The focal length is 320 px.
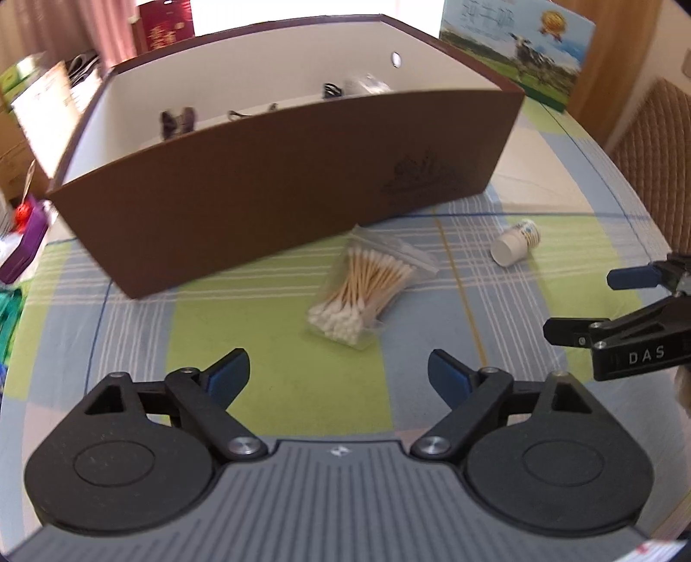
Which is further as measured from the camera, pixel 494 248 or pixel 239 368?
pixel 494 248

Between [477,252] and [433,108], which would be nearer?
[433,108]

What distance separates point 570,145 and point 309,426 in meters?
0.52

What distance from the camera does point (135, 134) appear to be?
0.32 m

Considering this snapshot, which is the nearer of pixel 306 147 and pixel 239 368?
pixel 239 368

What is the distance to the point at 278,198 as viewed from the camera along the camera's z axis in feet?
0.66

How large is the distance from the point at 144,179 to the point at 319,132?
0.10 meters

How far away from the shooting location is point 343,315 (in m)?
0.19

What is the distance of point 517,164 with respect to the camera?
1.090 feet

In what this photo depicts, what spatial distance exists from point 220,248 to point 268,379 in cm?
9.7

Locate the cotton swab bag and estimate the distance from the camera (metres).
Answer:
(366,289), 0.210 metres

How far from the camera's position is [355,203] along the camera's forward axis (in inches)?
9.30

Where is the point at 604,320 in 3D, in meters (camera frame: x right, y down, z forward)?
(0.152, 0.026, 0.137)

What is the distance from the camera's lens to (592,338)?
138mm

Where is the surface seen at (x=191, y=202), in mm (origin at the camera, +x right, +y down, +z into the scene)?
(-88, -43, 173)

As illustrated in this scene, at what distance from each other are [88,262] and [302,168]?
23.0 cm

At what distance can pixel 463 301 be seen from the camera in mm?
231

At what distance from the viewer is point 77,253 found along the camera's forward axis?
244mm
